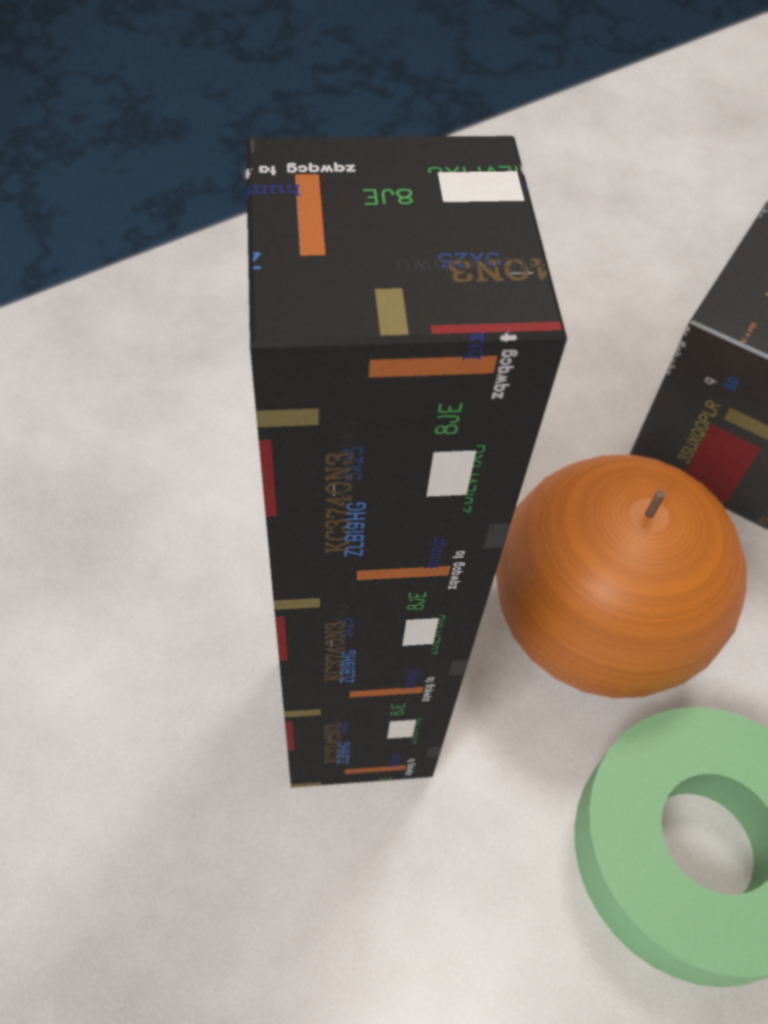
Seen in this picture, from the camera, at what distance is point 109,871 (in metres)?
0.263

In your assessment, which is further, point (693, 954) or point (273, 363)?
point (693, 954)

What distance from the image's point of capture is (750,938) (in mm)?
244

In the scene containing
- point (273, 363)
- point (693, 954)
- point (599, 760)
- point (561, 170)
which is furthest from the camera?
point (561, 170)

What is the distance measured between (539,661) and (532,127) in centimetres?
29.0

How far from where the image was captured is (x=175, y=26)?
190.5 centimetres

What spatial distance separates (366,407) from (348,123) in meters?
1.775

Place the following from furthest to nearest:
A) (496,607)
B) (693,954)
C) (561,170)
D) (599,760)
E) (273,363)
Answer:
(561,170) → (496,607) → (599,760) → (693,954) → (273,363)

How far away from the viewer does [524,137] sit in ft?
1.479

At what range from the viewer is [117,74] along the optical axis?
1808 mm

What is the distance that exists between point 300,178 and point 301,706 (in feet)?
0.419

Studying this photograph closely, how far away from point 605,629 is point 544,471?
103 mm

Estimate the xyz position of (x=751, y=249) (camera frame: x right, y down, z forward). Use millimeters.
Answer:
(119, -85, 309)

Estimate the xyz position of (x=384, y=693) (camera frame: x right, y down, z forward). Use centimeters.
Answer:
(0.0, 4.2, 22.3)

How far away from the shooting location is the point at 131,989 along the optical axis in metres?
0.247

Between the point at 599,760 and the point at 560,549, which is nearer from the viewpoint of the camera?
the point at 560,549

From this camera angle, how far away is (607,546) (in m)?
0.253

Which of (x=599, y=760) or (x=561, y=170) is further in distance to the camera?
(x=561, y=170)

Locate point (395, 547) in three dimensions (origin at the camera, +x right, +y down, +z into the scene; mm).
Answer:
(2, 6, 168)

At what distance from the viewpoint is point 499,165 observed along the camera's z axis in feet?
0.472

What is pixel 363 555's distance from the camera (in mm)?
169

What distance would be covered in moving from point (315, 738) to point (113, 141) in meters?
1.687

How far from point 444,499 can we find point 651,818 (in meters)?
0.148
